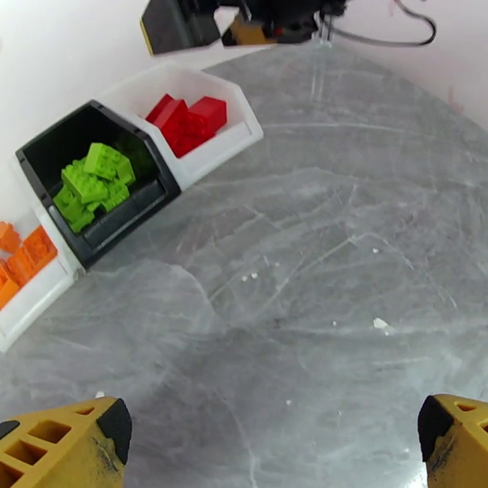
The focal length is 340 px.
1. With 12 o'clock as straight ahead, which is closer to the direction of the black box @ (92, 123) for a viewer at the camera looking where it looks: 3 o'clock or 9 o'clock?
9 o'clock
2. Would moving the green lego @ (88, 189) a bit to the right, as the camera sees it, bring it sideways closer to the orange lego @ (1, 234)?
no
